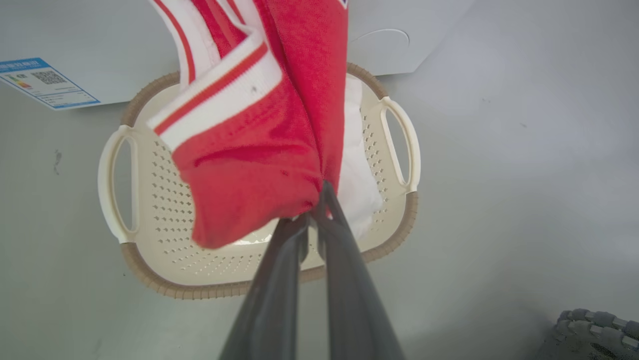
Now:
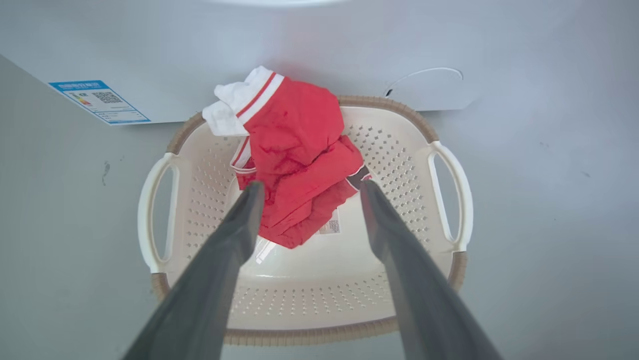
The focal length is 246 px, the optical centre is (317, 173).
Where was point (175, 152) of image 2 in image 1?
[130, 124]
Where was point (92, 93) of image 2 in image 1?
[31, 74]
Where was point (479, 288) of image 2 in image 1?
[436, 232]
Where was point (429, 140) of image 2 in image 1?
[380, 96]
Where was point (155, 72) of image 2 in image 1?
[98, 44]
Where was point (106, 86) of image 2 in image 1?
[46, 64]
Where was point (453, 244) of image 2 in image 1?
[405, 187]
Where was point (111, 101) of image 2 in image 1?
[53, 82]
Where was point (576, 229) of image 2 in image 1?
[517, 173]
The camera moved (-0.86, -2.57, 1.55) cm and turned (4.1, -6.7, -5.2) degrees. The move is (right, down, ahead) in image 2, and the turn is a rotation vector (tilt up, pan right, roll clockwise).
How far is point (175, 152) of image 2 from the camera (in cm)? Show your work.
In image 1: (130, 124)
Lens distortion: small
Corrected for the turn = (130, 124) rotated by (-4.1, 6.7, 5.2) degrees = (178, 131)
Disparity in y = 131 - 152 = -21 px
Pixels from centre = 131 - 173 = -42 px
Depth = (focal length * move down - pixels from centre * move ahead) / disparity = (246 * (-2.57) - (-42) * 1.55) / (-21) = (-632.22 - (-65.1)) / (-21) = -567.12 / (-21) = 27.0 cm
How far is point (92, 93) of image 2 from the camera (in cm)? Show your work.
In image 1: (31, 74)
Lens distortion: too large to triangulate
Depth by eye ≈ 31.3 cm
